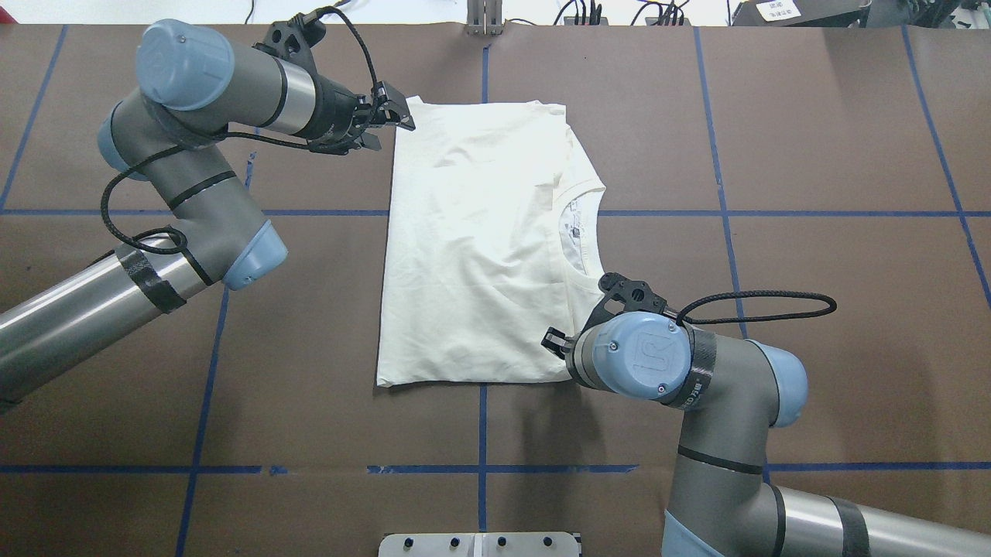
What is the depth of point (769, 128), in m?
0.969
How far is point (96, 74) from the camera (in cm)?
98.8
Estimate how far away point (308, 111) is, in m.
0.581
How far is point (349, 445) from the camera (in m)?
0.765
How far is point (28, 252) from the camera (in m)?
0.861
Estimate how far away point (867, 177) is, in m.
0.930
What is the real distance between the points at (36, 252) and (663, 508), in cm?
103.0
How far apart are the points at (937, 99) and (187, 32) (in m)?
1.197
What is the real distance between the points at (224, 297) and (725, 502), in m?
0.741
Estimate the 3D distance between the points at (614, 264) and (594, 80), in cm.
36.6
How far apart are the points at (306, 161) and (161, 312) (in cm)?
44.9
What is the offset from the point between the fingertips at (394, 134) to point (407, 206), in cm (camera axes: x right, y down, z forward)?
-0.1, 8.6, 11.9
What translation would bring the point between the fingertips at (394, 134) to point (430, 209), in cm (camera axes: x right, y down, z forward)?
3.7, 9.2, 11.3
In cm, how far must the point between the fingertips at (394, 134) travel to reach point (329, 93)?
16.1
